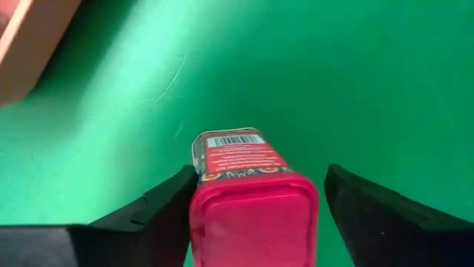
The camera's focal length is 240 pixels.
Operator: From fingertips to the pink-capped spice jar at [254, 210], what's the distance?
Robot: 2.7 cm
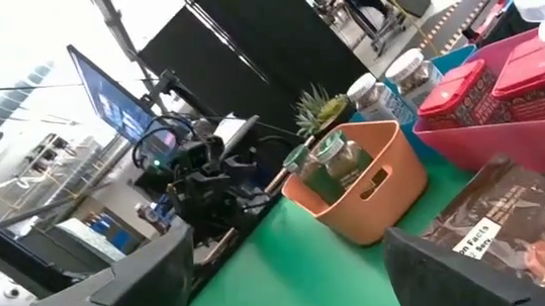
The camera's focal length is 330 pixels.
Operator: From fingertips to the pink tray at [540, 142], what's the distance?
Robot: 26.9 cm
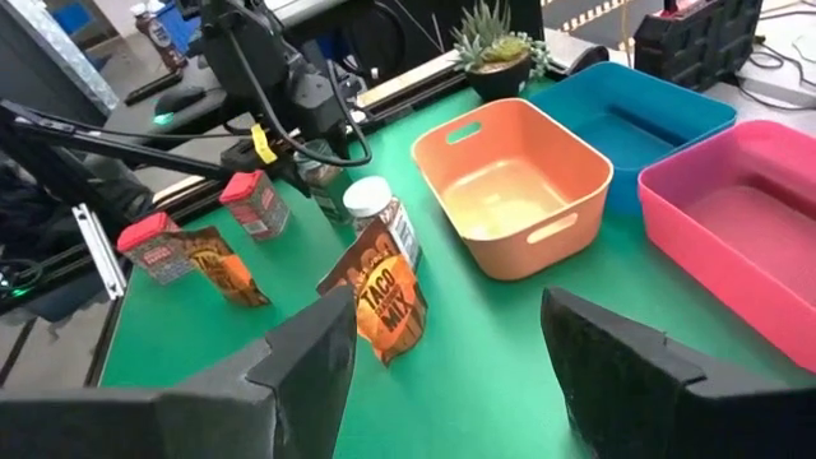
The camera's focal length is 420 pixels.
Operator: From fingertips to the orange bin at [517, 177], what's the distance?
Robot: 42.7 cm
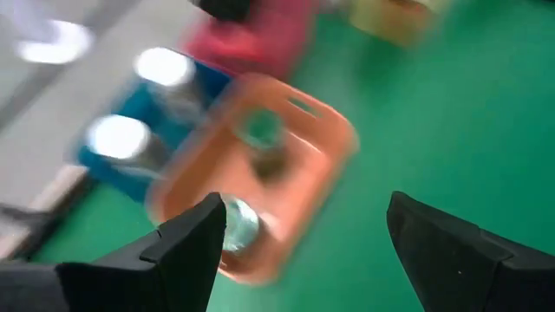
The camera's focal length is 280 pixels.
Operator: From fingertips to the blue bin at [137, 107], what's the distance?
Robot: 34.8 cm
